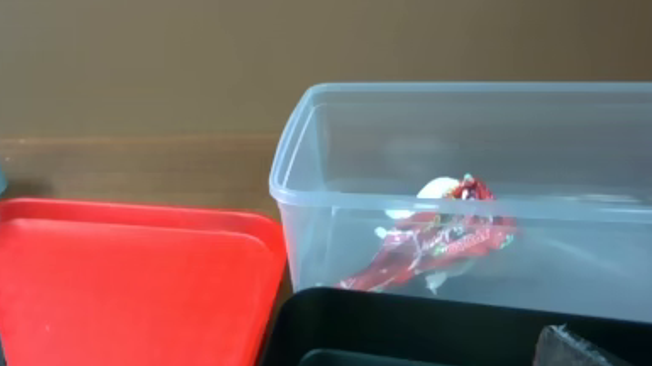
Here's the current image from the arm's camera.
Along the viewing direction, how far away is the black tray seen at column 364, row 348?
About 32.8 cm
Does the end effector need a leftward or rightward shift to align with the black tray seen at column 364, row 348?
Right
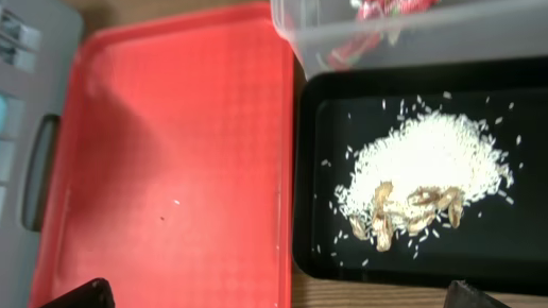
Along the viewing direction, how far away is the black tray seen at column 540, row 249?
About 27.7 cm
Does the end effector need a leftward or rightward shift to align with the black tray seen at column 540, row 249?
Right
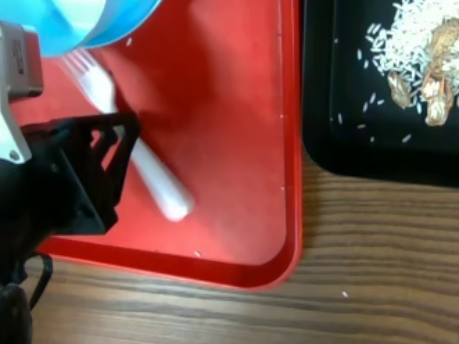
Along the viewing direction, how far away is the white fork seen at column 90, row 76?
About 34.8 cm
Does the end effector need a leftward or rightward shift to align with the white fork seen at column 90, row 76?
Left
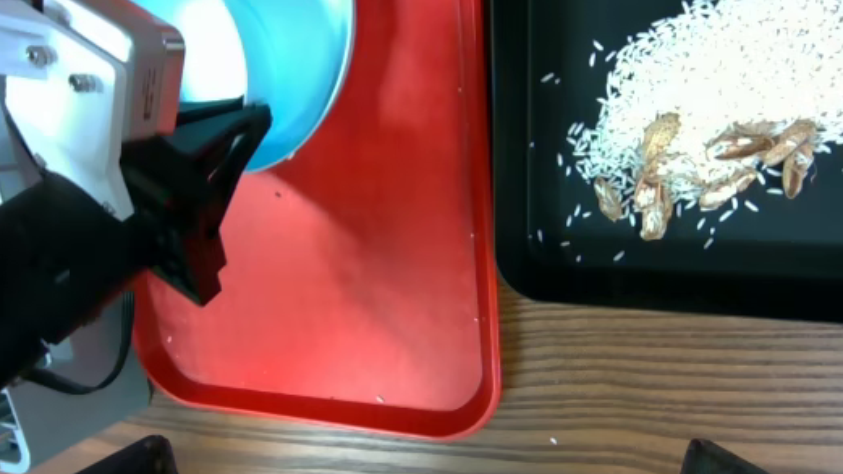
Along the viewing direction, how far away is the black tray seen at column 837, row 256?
About 24.9 cm
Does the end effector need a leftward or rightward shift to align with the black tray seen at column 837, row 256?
Right
